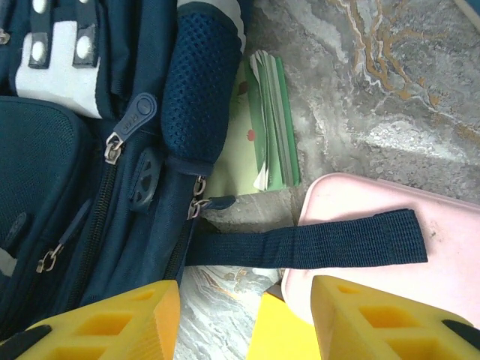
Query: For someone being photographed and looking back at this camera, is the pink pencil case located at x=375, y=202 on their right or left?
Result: left
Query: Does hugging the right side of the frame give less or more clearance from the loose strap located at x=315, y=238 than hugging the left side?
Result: less
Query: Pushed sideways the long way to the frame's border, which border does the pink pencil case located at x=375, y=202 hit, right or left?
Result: left
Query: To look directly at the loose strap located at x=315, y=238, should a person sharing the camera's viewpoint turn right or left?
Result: right
